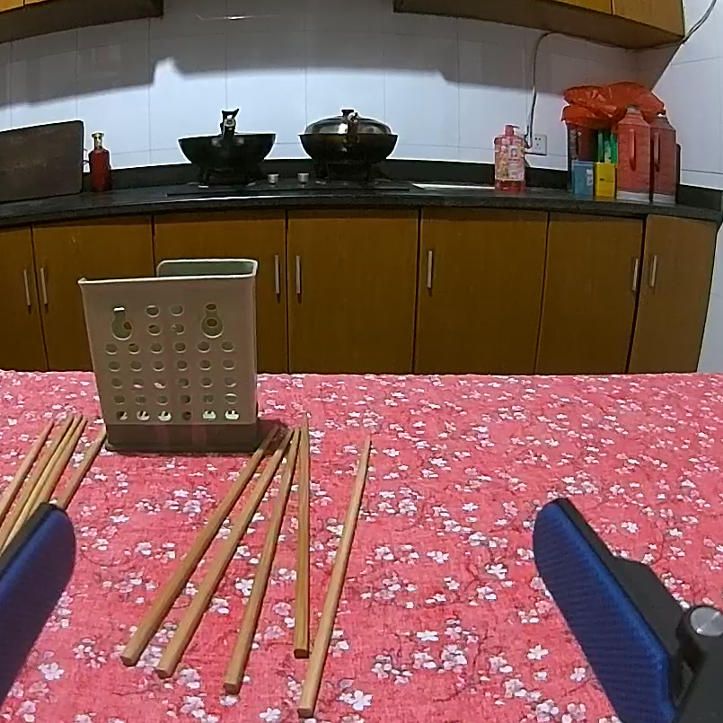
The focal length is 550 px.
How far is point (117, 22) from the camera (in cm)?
175.3
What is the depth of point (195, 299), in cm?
38.7
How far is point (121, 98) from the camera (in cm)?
185.1
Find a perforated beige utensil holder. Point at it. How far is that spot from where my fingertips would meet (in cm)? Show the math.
Where the fingertips would meet: pixel (311, 507), depth ≈ 12.9 cm
Perforated beige utensil holder: pixel (171, 339), depth ≈ 39.9 cm
Forward = object depth - fingertip depth = 39.9 - 12.9 = 27.0 cm
Right of the fingertips ≈ -10.1 cm
Down from the fingertips ≈ -4.8 cm
Straight-line distance = √(forward² + right² + down²) = √(27.0² + (-10.1)² + (-4.8)²) = 29.2 cm
